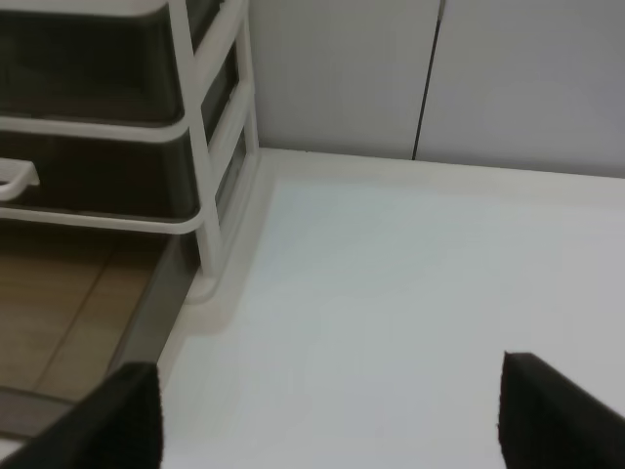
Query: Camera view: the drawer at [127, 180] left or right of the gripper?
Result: left
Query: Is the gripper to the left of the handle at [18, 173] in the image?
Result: no
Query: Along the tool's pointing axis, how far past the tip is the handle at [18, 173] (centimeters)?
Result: 32cm
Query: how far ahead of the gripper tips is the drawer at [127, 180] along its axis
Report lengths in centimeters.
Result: 31cm
